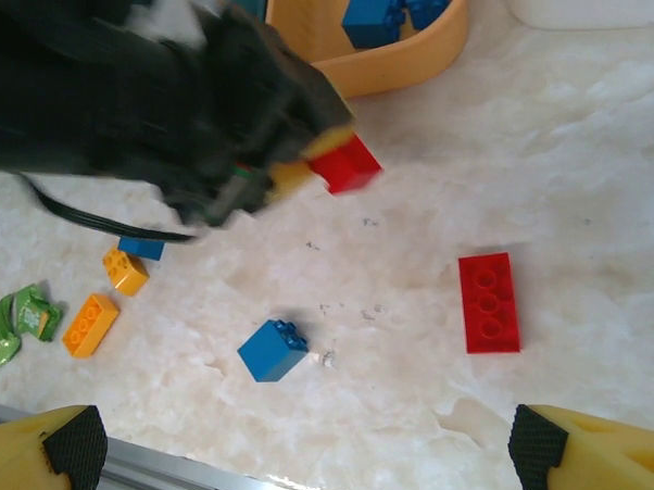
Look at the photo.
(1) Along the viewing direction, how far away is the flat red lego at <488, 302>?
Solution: Approx. 27.4cm
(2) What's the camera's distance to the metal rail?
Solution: Approx. 38.4cm
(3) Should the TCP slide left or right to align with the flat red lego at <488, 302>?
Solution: Right
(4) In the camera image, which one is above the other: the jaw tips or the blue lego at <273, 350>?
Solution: The blue lego at <273, 350>
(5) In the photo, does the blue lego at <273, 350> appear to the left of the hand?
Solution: Yes
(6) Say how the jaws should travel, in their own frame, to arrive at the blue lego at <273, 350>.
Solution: 2.5cm left / 12.9cm down / 19.8cm forward
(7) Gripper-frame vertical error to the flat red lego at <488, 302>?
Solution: 6.8cm down
